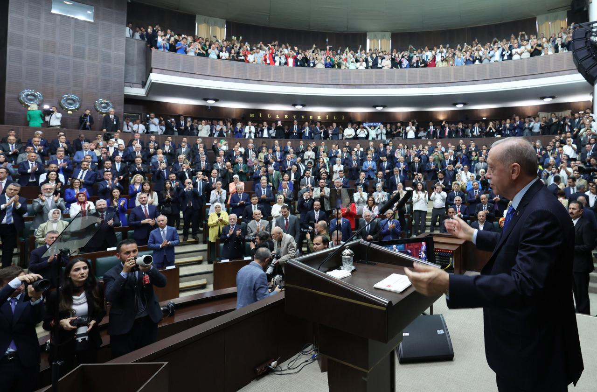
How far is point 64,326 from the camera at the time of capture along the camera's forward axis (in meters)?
2.22

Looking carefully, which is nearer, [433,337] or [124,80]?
[433,337]

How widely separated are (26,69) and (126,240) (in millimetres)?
10946

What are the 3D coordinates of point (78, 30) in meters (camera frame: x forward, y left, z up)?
(11.06, 6.95, 5.23)

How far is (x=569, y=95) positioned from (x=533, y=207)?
49.3 ft

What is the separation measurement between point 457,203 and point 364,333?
6.00 meters

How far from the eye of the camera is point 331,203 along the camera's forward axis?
4203 mm

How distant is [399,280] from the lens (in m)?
1.47

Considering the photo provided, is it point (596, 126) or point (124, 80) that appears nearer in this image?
point (596, 126)

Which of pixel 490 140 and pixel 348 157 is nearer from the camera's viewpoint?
pixel 348 157

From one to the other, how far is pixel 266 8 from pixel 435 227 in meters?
10.8

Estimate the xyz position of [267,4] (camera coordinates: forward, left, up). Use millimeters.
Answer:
(13398, 1184, 7308)

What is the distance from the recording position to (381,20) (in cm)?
1441

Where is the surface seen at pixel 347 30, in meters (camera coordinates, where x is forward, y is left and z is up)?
(15.20, -2.11, 7.18)

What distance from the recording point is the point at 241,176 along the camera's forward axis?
8.45 meters

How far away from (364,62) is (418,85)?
2.16 metres

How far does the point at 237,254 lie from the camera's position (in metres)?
5.05

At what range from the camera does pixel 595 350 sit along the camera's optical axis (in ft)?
9.51

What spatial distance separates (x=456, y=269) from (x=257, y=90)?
31.1 ft

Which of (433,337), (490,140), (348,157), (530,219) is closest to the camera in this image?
(530,219)

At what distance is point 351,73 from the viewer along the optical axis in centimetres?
1291

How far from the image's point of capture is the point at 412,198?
753cm

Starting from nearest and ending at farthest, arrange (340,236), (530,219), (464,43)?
(530,219) < (340,236) < (464,43)
